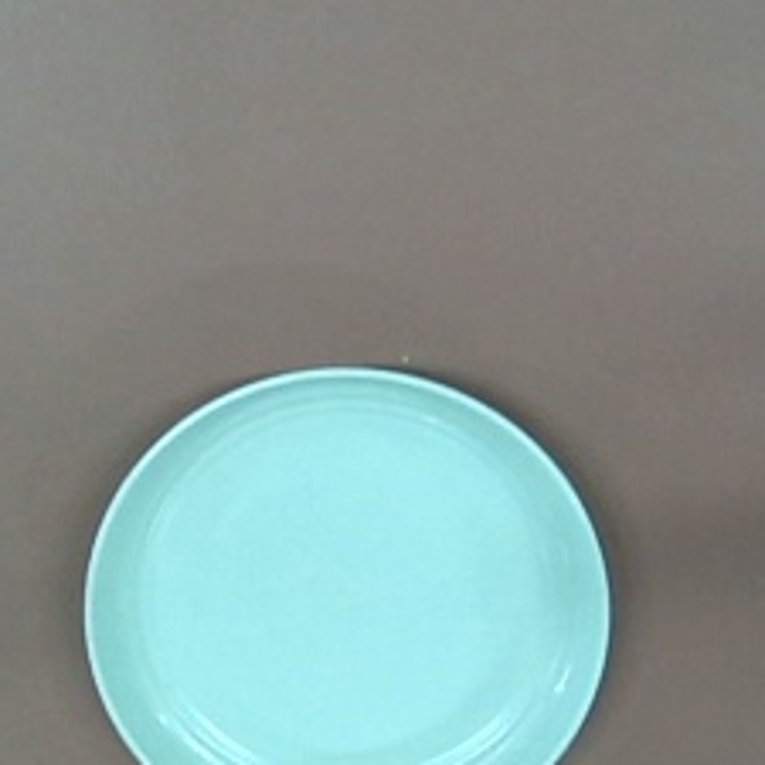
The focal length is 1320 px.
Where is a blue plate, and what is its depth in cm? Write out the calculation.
Location: (351, 600)
Endpoints: (86, 612), (606, 612)
Span in pixels = 606 - 86 = 520 px
True span ≈ 19.4 cm
Distance from the camera = focal length * true span / span in pixels = 1320 * 19.4 / 520 = 49.2 cm
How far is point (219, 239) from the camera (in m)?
0.48
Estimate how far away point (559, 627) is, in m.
0.50
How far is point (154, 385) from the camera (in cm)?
49.4
